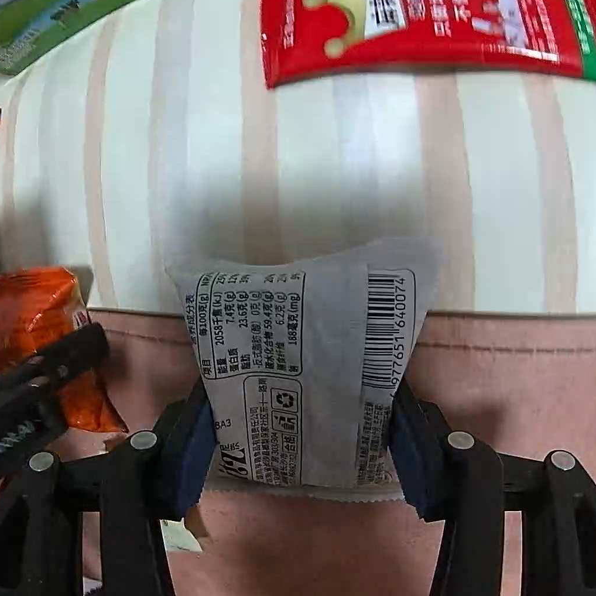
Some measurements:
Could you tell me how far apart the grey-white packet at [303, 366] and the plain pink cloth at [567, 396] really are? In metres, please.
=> 0.087 m
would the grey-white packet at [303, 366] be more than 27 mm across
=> yes
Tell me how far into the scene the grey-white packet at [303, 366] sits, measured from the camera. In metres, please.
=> 0.098 m
